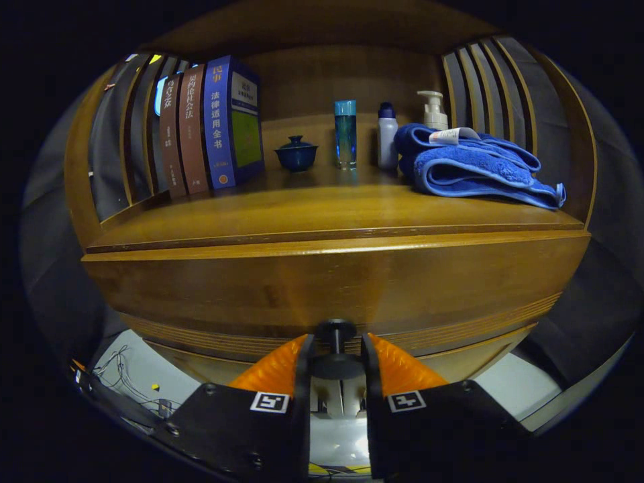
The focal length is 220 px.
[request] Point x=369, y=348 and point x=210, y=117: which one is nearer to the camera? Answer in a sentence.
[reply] Point x=369, y=348 is the nearer one.
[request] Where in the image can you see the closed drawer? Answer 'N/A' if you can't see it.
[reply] x=335, y=288
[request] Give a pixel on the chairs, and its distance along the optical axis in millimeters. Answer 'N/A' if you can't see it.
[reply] N/A
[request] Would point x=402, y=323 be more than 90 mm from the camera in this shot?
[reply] yep
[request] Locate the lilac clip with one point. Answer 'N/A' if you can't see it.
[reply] N/A
